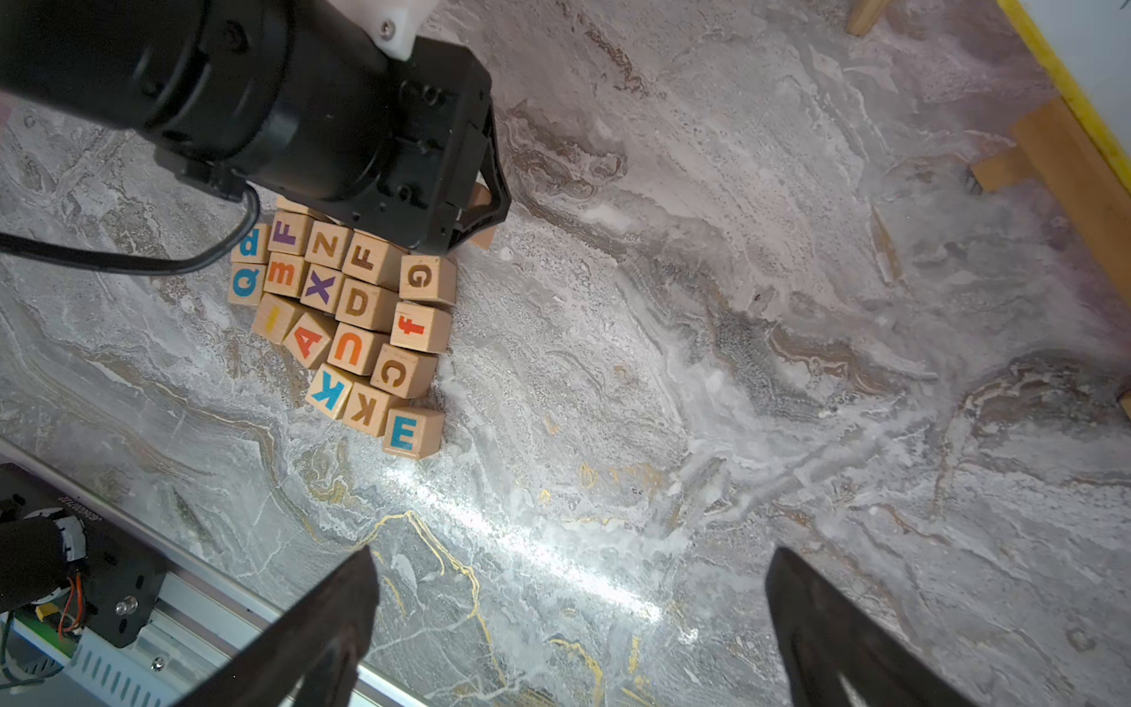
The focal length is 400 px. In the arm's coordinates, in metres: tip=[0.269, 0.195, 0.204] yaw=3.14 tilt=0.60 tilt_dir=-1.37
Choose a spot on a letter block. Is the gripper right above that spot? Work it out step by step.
Letter block: at (406, 369)
Going straight down, the gripper lands at: (603, 460)
Offset right in the picture ≈ -0.136 m
Offset up in the picture ≈ 0.059 m
Picture right, in the arm's axes = (cos(yaw), sin(yaw)) = (cos(3.14), sin(3.14)) = (-1.000, 0.002)
Picture up, in the arm's axes = (-sin(yaw), cos(yaw)) = (-0.002, -1.000)
Move = offset right · picture right + offset up · picture up = -0.136 · (-1.000, 0.002) + 0.059 · (-0.002, -1.000) = (0.136, -0.059) m
Goal = tip + move = (0.269, 0.195) + (0.136, -0.059) = (0.405, 0.136) m
Distance to move = √(0.136² + (-0.059)²) = 0.148 m
Lined up (within 0.02 m)? 0.148 ≥ 0.02, so no
